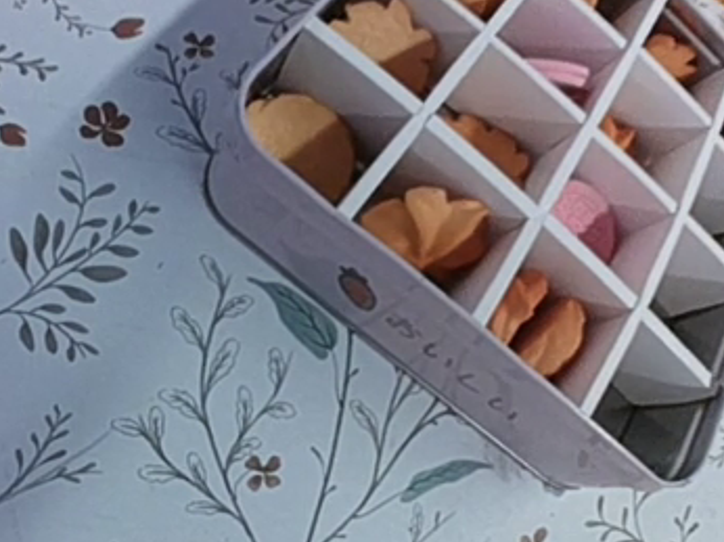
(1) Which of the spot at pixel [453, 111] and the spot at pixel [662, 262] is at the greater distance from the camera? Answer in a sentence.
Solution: It would be the spot at pixel [453, 111].
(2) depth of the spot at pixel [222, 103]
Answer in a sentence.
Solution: The camera is 9 inches from the spot at pixel [222, 103].
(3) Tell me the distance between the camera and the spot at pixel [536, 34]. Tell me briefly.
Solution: 10 inches, roughly.
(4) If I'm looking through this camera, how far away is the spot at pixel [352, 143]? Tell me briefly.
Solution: About 9 inches from the camera.
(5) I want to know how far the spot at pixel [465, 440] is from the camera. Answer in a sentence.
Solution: The depth is 9 inches.
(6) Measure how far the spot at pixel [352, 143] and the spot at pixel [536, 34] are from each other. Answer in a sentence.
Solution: They're about 3 inches apart.
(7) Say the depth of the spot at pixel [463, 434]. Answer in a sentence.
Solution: That's 9 inches.
